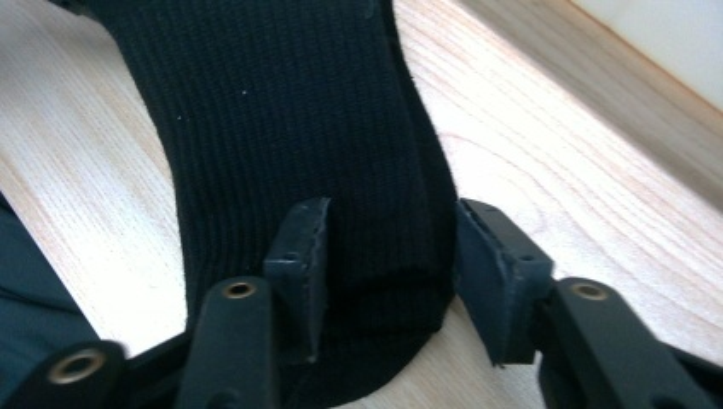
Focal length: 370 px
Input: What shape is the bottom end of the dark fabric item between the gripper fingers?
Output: Its bottom end is rounded.
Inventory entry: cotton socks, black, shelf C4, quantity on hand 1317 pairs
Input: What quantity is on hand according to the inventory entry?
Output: 1317 pairs
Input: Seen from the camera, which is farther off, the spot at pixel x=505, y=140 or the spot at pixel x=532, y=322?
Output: spot at pixel x=505, y=140
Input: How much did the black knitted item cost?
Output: The photo can't show that.
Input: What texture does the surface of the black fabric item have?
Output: It has a ribbed knit texture with fine parallel lines.
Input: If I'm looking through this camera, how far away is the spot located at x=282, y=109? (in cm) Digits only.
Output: 10.2
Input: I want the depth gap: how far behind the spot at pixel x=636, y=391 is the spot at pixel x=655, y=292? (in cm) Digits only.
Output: 6.3
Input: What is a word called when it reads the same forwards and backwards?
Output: A word that reads the same in both directions is called a palindrome.
